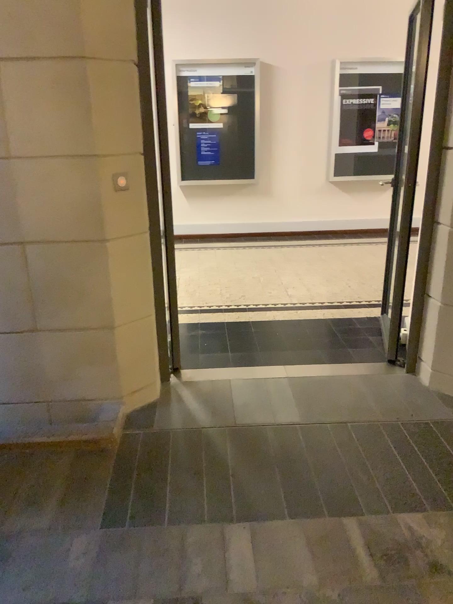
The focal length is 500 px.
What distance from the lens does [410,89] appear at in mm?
2654

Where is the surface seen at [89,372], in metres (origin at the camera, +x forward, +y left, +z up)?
(2.57, 0.69, -0.40)

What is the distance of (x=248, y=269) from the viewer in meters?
4.95

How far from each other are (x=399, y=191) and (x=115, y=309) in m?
1.71

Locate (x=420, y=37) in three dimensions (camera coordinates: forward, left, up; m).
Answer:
(2.57, -0.99, 1.32)

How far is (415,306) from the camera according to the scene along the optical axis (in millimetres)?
2904

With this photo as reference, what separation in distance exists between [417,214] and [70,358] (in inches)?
79.3

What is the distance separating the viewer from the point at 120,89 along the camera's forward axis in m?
2.24

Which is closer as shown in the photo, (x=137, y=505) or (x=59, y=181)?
(x=137, y=505)

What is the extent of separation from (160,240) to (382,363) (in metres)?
1.58

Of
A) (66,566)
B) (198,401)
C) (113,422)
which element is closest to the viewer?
(66,566)

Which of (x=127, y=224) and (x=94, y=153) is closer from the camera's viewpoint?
(x=94, y=153)

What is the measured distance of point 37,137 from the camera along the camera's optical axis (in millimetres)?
2180

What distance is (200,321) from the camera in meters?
3.89

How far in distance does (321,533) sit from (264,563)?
0.25 metres

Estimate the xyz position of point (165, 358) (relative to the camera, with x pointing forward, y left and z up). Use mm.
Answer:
(2971, 358, -375)

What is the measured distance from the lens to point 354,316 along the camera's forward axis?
399cm

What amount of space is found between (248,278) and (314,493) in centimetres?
289

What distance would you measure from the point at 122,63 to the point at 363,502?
212cm

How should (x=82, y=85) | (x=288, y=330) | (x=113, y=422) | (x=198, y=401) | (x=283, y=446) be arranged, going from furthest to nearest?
(x=288, y=330)
(x=198, y=401)
(x=113, y=422)
(x=283, y=446)
(x=82, y=85)

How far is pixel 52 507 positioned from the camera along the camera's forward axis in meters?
2.00

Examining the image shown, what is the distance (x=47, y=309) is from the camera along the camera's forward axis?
8.01 feet

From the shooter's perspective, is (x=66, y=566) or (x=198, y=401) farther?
(x=198, y=401)
